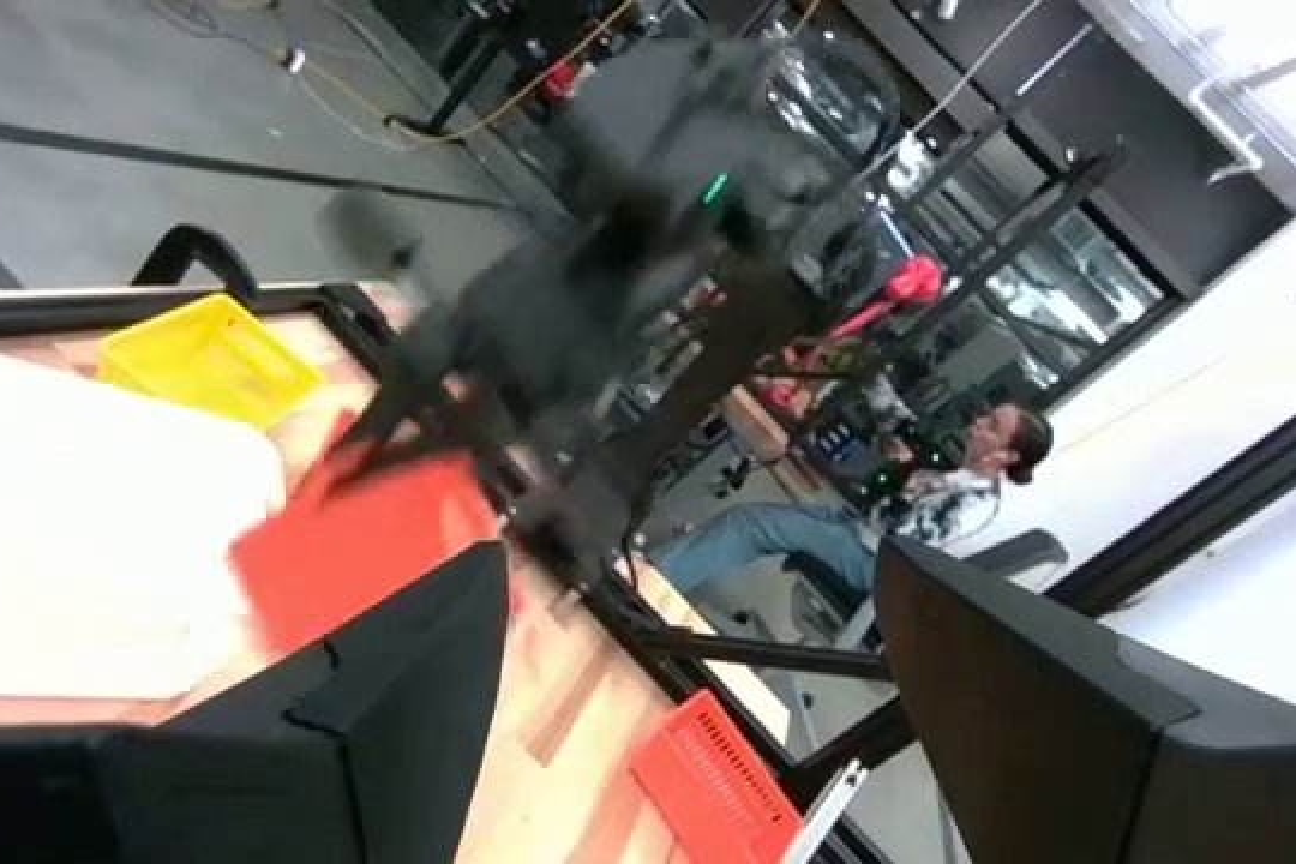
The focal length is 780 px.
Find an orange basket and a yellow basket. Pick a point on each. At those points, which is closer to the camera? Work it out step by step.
Orange basket: pixel (721, 802), depth ≈ 72.0 cm
Yellow basket: pixel (198, 358), depth ≈ 64.0 cm
Compare the depths: 64.0 < 72.0
Closer to the camera: yellow basket
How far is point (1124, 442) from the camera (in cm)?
471.6
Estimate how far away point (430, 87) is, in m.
4.76
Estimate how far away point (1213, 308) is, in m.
4.58
